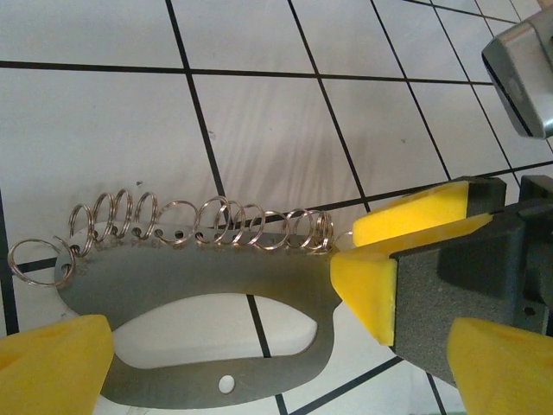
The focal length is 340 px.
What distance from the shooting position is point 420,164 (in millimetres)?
274

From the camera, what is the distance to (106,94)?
0.181m

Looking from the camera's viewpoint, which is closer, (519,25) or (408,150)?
(519,25)

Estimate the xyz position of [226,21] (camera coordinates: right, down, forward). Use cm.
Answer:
(-3.3, -13.0, 23.5)

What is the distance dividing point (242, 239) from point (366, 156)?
12.1 cm

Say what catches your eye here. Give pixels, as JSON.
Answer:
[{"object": "keyring", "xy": [200, 272]}]

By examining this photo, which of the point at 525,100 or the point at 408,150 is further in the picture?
the point at 408,150

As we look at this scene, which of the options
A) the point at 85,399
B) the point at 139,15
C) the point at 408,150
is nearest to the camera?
the point at 85,399

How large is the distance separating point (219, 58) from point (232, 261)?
13.3 cm

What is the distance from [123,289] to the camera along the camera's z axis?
15.4 cm

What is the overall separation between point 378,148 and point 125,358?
8.38 inches

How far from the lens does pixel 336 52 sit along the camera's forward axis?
27.5 centimetres

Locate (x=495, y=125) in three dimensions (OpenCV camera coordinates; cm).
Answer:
(22.7, -8.6, 34.8)

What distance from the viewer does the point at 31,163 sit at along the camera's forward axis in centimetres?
15.5

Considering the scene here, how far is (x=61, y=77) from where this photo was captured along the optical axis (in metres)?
0.174

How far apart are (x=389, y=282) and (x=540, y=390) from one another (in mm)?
55

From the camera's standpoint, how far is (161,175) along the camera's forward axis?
7.06 inches

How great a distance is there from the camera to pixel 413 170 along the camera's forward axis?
0.879 ft
